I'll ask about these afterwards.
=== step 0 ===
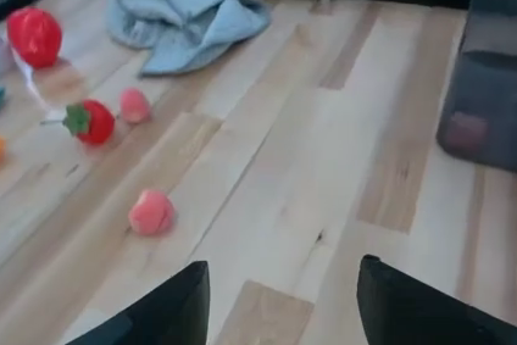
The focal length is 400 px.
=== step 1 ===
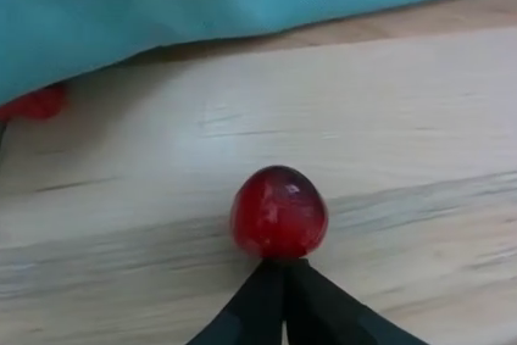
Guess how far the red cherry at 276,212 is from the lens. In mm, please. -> 100 mm.
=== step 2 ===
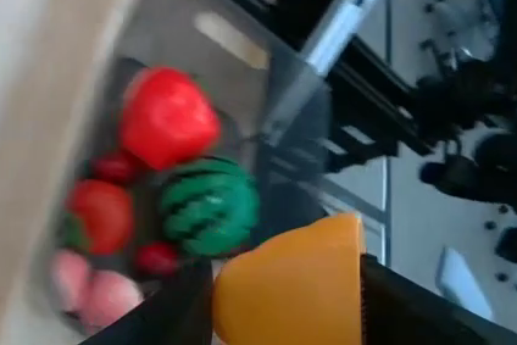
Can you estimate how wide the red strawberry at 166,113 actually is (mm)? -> 56 mm.
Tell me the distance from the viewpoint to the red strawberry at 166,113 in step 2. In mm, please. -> 215 mm.
